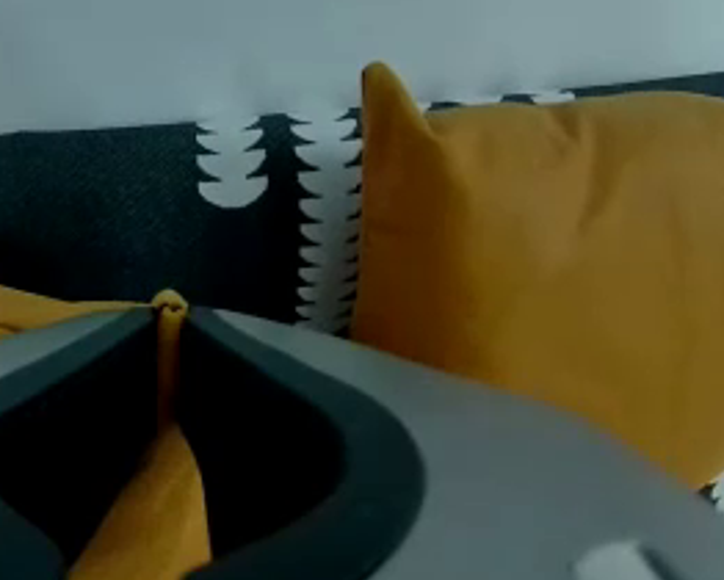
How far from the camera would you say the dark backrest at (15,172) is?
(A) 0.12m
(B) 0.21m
B
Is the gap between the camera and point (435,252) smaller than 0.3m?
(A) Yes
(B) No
A
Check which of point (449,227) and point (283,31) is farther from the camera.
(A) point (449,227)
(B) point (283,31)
B
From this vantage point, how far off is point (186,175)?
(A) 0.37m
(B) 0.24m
B
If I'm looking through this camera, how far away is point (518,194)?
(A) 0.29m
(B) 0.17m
B
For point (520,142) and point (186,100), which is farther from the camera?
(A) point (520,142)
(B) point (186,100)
B
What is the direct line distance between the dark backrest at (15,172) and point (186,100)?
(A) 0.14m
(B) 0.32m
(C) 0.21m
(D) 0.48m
A
